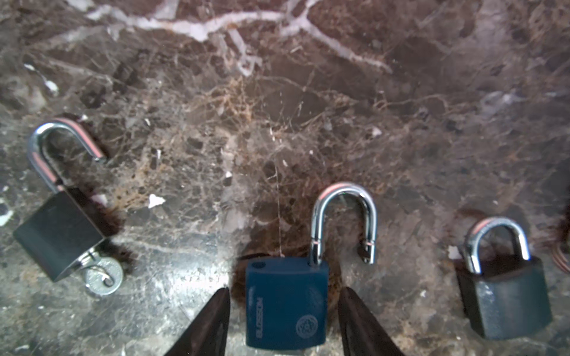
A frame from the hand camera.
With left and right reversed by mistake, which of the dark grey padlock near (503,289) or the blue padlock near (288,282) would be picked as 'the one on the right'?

the blue padlock

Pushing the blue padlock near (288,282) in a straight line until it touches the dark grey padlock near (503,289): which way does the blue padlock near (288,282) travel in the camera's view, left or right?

right

